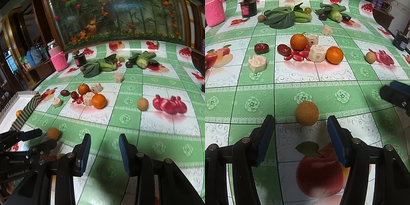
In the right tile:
1. Judging by the image, how wide do you think the tan fruit at x=307, y=113 is? Tell me briefly.
roughly 2.6 cm
